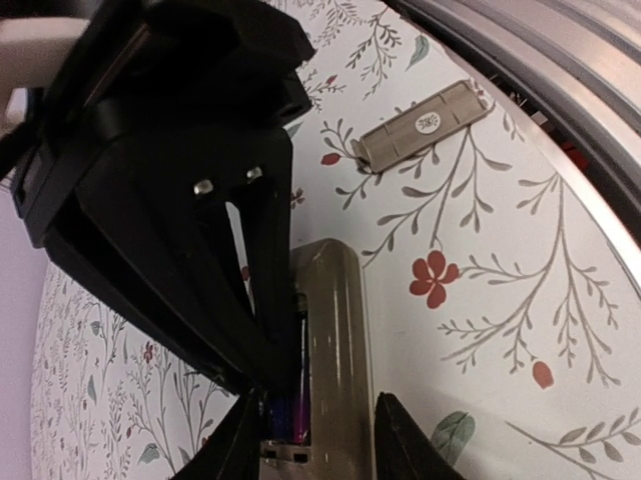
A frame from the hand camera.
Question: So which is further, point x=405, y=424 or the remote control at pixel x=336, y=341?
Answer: The remote control at pixel x=336, y=341

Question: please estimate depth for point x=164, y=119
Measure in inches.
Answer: About 2.6 in

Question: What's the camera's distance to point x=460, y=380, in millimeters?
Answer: About 93 mm

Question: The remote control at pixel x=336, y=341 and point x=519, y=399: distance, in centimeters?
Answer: About 6.0 cm

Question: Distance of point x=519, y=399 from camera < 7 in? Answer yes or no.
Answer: Yes

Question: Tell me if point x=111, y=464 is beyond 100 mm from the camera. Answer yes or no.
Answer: Yes

